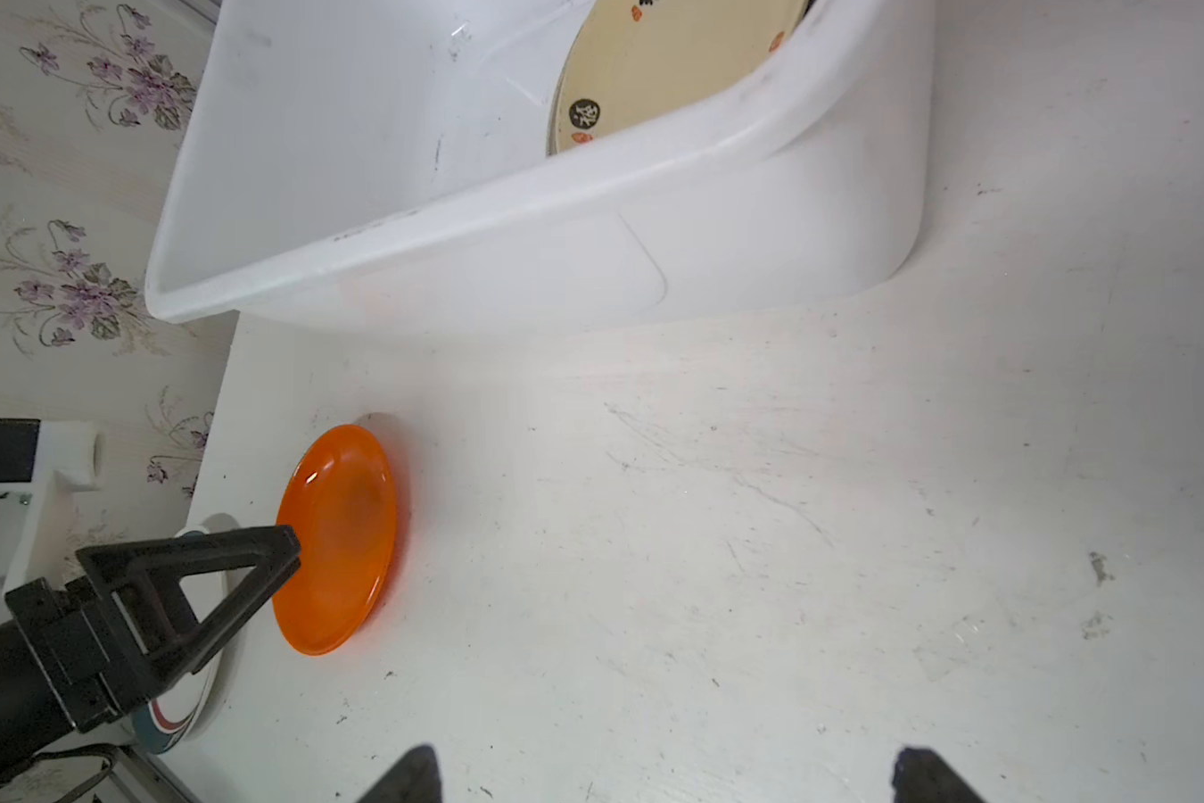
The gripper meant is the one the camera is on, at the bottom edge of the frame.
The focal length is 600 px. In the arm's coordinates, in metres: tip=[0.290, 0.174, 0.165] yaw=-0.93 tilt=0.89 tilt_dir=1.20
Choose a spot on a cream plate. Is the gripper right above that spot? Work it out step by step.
Cream plate: pixel (701, 4)
Spot straight below the gripper: (895, 684)
Error right in the picture ≈ -0.053 m
Error up in the picture ≈ 0.288 m
Picture right, in the arm's axes = (cos(yaw), sin(yaw)) = (cos(-0.93), sin(-0.93)) = (0.598, -0.802)
Picture up, in the arm's axes = (-sin(yaw), cos(yaw)) = (0.802, 0.598)
Move = error right × picture right + error up × picture up = -0.053 × (0.598, -0.802) + 0.288 × (0.802, 0.598) = (0.199, 0.215) m
Target = tip + move = (0.290, 0.174) + (0.199, 0.215) = (0.489, 0.389) m
Distance to move = √(0.199² + 0.215²) = 0.293 m
Lined up (within 0.02 m)? 0.293 ≥ 0.02, so no
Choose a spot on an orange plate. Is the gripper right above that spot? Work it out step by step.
Orange plate: pixel (339, 501)
Spot straight below the gripper: (895, 684)
Error right in the picture ≈ -0.393 m
Error up in the picture ≈ 0.095 m
Picture right, in the arm's axes = (cos(yaw), sin(yaw)) = (cos(-0.93), sin(-0.93)) = (0.598, -0.802)
Picture up, in the arm's axes = (-sin(yaw), cos(yaw)) = (0.802, 0.598)
Move = error right × picture right + error up × picture up = -0.393 × (0.598, -0.802) + 0.095 × (0.802, 0.598) = (-0.159, 0.372) m
Target = tip + move = (0.290, 0.174) + (-0.159, 0.372) = (0.131, 0.546) m
Distance to move = √((-0.159)² + 0.372²) = 0.405 m
Lined up (within 0.02 m)? 0.405 ≥ 0.02, so no
